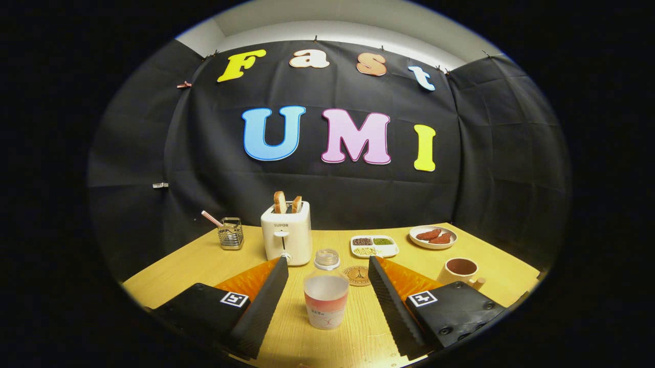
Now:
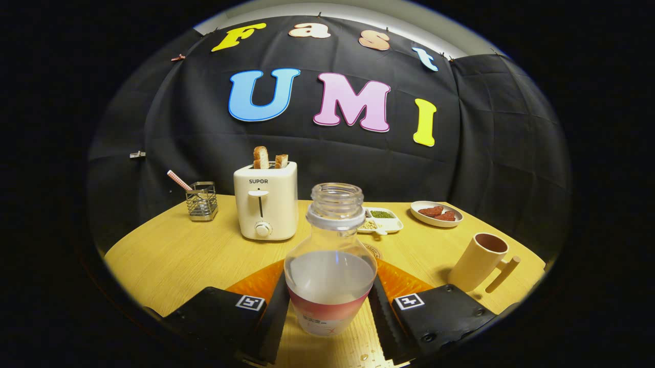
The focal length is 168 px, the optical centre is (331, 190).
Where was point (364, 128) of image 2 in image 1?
[367, 162]
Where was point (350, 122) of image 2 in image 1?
[354, 158]
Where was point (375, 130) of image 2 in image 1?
[377, 163]
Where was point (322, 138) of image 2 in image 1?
[330, 175]
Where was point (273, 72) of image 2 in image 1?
[281, 110]
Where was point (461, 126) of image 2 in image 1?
[462, 145]
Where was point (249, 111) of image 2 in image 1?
[263, 150]
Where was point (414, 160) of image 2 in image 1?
[416, 186]
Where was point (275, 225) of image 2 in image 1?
[294, 255]
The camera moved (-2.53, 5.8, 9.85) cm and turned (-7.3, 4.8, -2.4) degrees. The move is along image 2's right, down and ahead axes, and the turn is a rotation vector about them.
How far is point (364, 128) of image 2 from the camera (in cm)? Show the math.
In image 1: (367, 162)
Lens distortion: too large to triangulate
Depth by eye ≈ 66.5 cm
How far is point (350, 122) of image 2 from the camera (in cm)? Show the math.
In image 1: (354, 158)
Lens distortion: too large to triangulate
Depth by eye ≈ 64.7 cm
